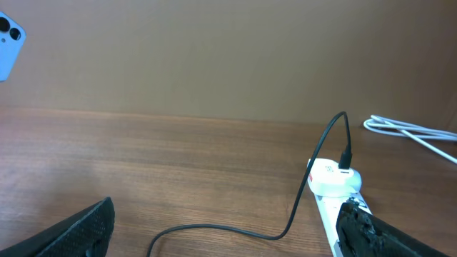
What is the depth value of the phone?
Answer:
10.0 inches
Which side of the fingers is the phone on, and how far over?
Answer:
left: 9.3 inches
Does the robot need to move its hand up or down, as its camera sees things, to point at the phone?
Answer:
up
